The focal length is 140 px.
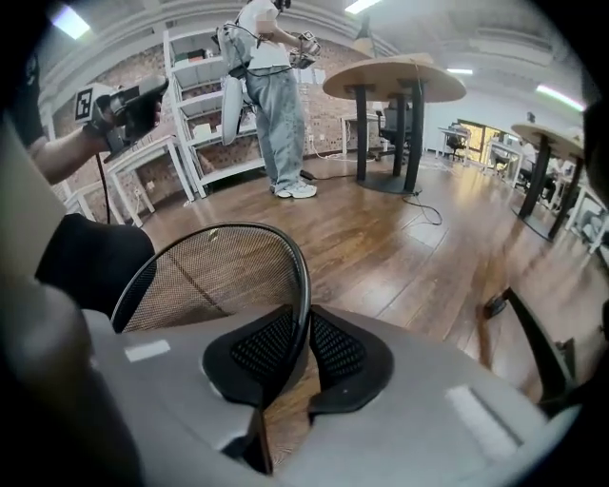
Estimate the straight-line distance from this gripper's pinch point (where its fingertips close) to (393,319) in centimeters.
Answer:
31.6

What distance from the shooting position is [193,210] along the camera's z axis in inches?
42.47

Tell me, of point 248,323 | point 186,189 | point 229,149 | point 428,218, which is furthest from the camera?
point 229,149

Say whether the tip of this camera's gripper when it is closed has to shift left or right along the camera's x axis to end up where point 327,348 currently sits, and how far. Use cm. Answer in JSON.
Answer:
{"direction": "right", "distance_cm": 2.3}

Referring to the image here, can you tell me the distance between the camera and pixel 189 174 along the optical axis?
4.748ft

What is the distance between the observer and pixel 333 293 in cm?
36.8

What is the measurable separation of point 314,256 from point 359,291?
18.8 centimetres

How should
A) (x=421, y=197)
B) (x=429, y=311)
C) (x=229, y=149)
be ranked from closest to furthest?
(x=429, y=311), (x=421, y=197), (x=229, y=149)

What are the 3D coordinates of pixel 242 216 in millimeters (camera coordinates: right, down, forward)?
(-365, -139, 810)

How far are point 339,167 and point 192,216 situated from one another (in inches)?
62.59

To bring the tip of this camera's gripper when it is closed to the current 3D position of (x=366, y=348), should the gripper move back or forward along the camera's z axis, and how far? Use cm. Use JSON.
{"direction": "back", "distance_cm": 5.4}

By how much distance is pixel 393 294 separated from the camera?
33.6cm

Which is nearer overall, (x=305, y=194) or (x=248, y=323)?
(x=248, y=323)

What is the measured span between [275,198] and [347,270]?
2.439ft

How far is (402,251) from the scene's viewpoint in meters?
0.447

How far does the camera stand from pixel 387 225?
570mm

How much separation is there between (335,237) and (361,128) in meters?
0.902

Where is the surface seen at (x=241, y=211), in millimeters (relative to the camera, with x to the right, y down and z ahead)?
(-398, -180, 866)

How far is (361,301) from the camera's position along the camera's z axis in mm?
337

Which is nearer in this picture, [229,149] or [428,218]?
[428,218]

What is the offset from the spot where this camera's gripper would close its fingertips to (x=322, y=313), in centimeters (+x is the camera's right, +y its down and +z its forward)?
(2.0, -0.3, -1.6)

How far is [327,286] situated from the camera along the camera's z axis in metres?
0.388

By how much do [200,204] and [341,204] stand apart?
49.47 inches

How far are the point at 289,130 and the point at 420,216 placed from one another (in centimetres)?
85.6

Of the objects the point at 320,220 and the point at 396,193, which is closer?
the point at 320,220

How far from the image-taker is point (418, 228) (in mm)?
531

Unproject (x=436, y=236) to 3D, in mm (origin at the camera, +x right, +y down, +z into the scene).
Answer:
(558, -14, 478)
